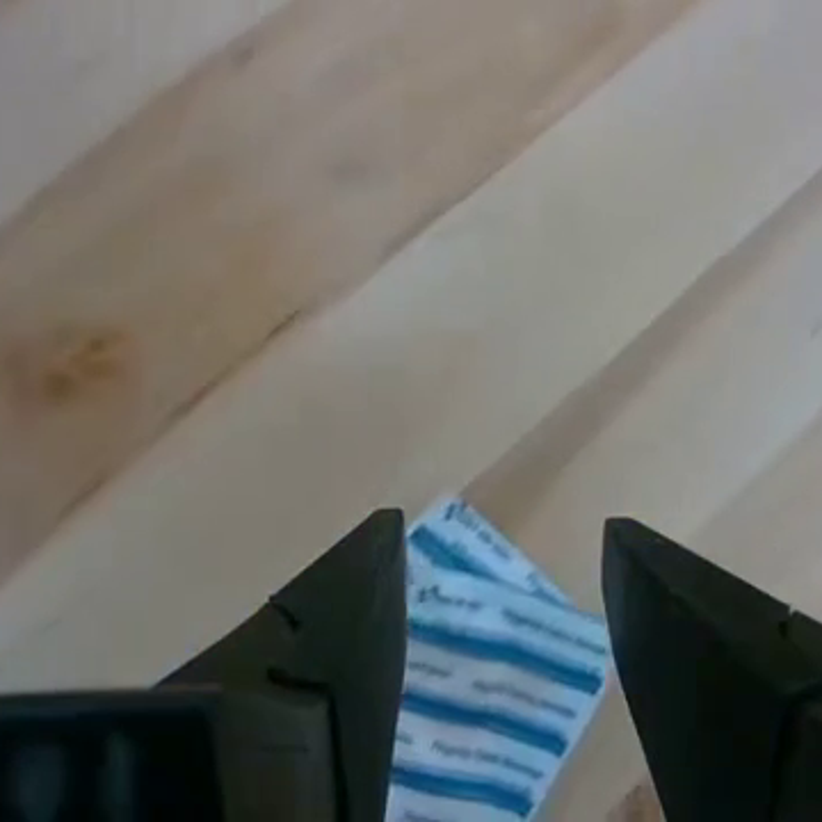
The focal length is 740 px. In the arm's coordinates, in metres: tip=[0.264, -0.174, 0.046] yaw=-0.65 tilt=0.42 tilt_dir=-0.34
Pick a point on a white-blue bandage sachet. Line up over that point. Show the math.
White-blue bandage sachet: at (510, 649)
Spot straight below the gripper: (419, 475)
Error right in the picture ~ 0.020 m
Error up in the picture ~ -0.041 m
Picture right, in the arm's axes = (cos(yaw), sin(yaw)) = (cos(-0.65), sin(-0.65)) = (0.796, -0.605)
Picture up, in the arm's axes = (-sin(yaw), cos(yaw)) = (0.605, 0.796)
Move = error right * picture right + error up * picture up = 0.020 * (0.796, -0.605) + (-0.041) * (0.605, 0.796) = (-0.009, -0.045) m
New position = tip + move = (0.264, -0.174) + (-0.009, -0.045) = (0.255, -0.219) m
Distance to move = sqrt((-0.009)**2 + (-0.045)**2) = 0.046 m
Lined up to begin with (within 0.02 m)? 0.046 >= 0.02, so no
